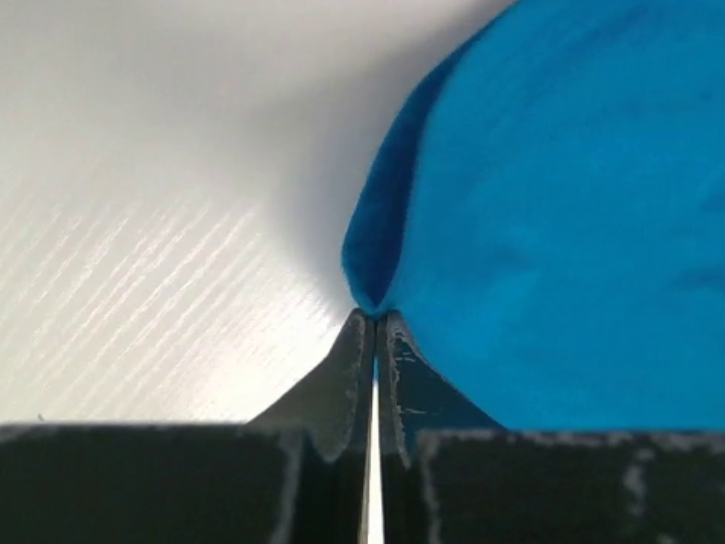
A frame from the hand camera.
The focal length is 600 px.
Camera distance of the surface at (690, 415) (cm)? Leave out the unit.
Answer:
25
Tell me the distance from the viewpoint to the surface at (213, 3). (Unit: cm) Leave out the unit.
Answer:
18
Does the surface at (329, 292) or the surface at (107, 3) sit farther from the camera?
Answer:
surface at (329, 292)
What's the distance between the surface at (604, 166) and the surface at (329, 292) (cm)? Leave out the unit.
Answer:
10
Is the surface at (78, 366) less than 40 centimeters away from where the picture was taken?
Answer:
Yes.
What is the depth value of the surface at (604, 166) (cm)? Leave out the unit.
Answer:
19
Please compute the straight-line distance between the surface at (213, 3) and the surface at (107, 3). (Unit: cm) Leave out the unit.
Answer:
3
